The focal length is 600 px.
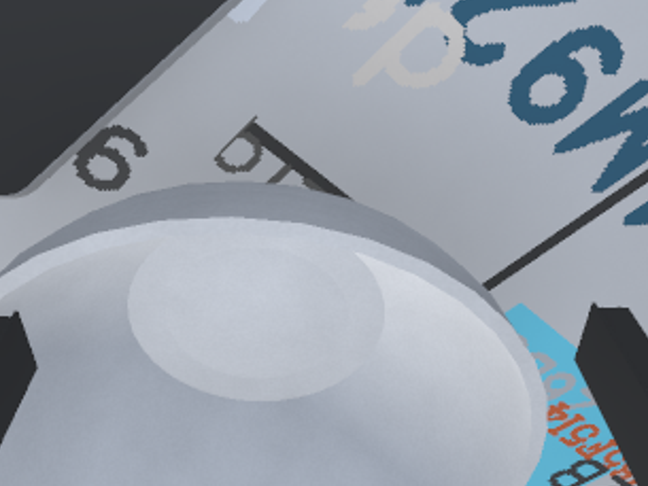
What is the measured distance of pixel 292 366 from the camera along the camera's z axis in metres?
0.166

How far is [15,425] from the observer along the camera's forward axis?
13.9cm

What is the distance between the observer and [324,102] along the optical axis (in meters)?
0.122

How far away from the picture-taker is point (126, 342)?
156 mm

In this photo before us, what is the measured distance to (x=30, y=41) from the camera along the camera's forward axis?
0.104 metres

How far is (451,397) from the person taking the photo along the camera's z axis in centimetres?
15.0

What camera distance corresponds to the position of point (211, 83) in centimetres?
11.9

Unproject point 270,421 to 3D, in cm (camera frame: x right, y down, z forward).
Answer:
(-1.5, 5.0, 17.5)

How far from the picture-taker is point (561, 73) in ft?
0.392

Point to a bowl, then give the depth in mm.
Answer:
(256, 393), 173 mm

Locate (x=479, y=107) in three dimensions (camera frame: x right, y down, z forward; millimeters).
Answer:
(32, -28, 124)
